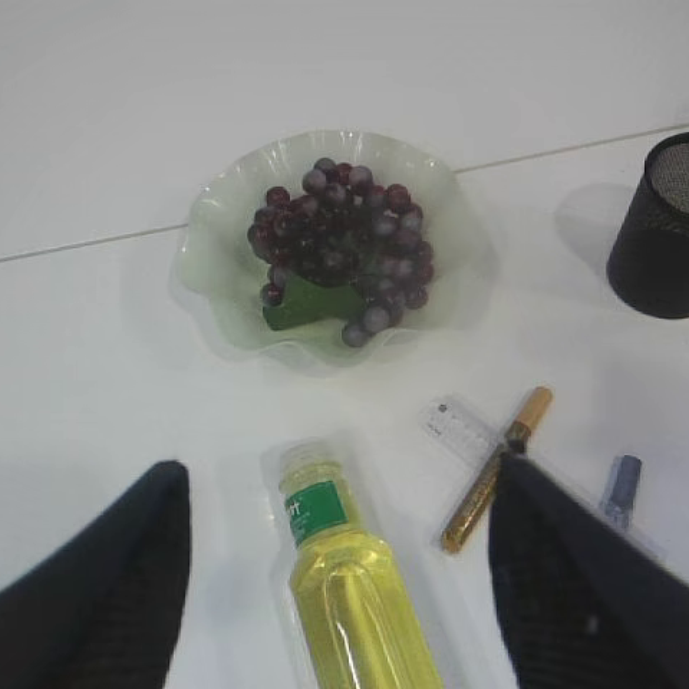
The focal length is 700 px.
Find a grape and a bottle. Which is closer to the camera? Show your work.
Grape: at (276, 197), depth ≈ 53.4 cm
Bottle: at (365, 642), depth ≈ 36.9 cm
Depths: 36.9 < 53.4
Answer: bottle
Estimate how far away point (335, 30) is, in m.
0.731
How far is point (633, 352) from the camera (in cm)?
49.8
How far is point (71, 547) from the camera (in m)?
0.089
